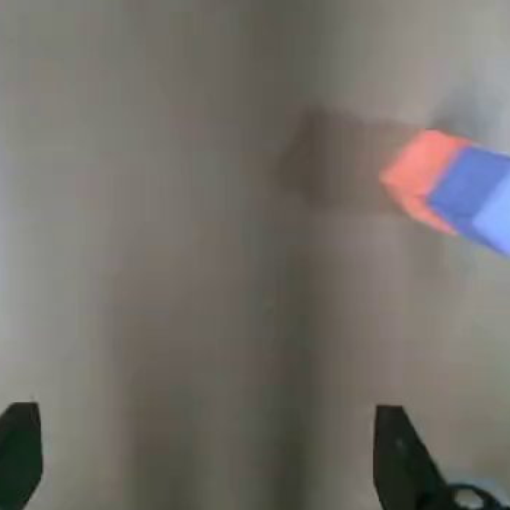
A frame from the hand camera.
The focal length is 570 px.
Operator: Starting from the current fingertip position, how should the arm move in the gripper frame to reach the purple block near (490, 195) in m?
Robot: right: 0.189 meters / up: 0.042 meters / forward: 0.276 meters
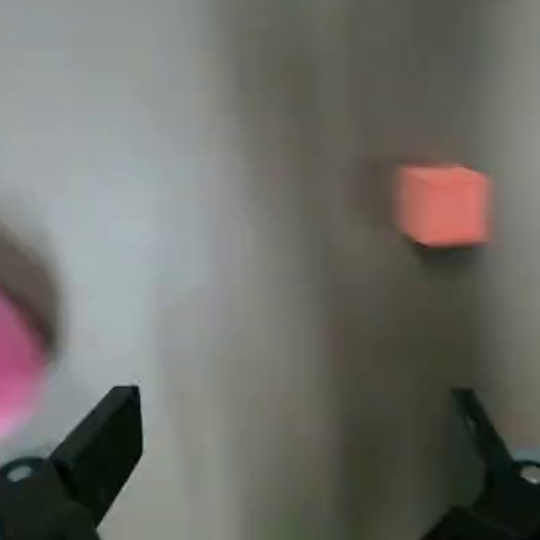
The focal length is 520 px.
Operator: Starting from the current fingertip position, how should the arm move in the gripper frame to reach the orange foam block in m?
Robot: right: 0.112 meters / up: 0.035 meters / forward: 0.332 meters
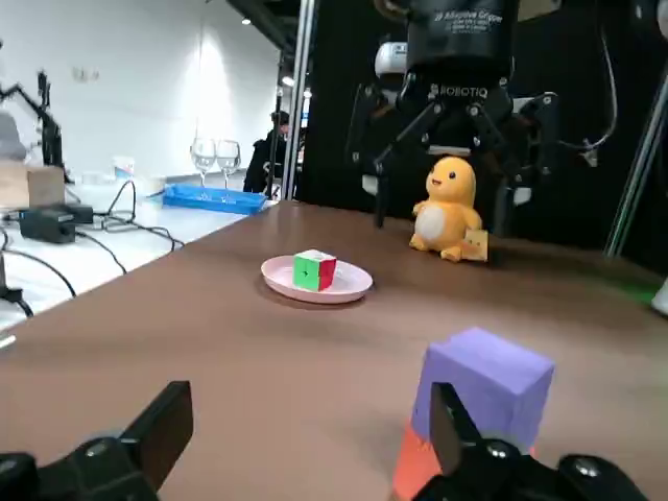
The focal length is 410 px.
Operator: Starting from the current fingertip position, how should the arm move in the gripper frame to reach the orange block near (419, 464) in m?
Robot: right: 0.062 meters / down: 0.101 meters / forward: 0.099 meters
